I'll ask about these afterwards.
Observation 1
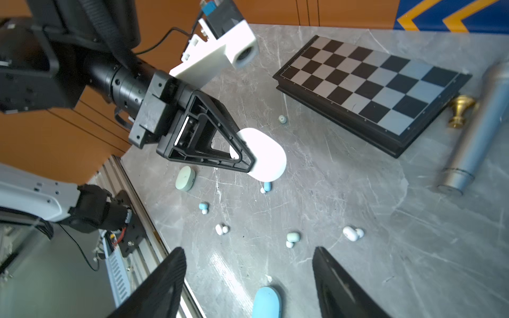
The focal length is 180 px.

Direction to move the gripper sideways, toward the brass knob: right.
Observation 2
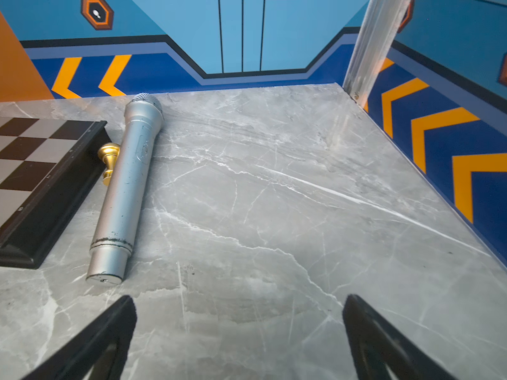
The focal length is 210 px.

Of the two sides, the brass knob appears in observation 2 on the left.
